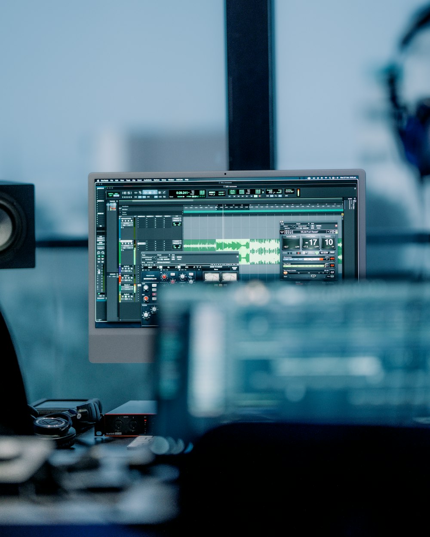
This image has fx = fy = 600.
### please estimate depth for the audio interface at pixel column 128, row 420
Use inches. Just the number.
45.6

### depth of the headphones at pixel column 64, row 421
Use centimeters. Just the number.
113.0

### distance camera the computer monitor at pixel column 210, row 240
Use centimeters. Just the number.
125.1

